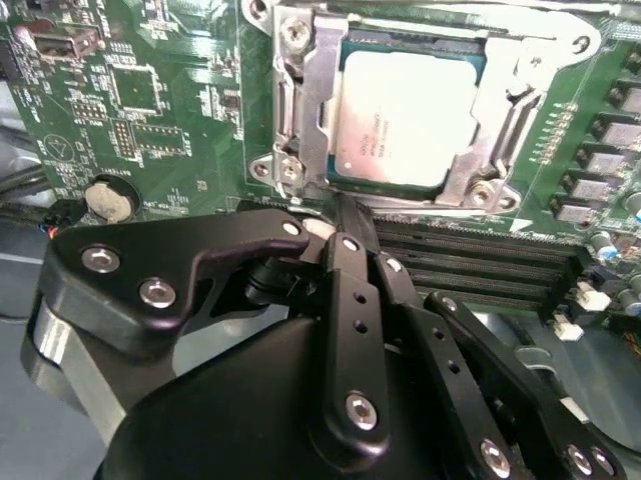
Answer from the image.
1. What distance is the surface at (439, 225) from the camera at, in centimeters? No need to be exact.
16 centimeters.
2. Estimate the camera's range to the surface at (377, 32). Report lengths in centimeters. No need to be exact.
12 centimeters.
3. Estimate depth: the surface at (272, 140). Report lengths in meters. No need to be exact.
0.14 meters.
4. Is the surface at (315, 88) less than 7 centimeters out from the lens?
No.
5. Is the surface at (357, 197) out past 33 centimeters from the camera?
No.
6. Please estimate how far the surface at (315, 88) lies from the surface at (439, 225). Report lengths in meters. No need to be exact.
0.08 meters.
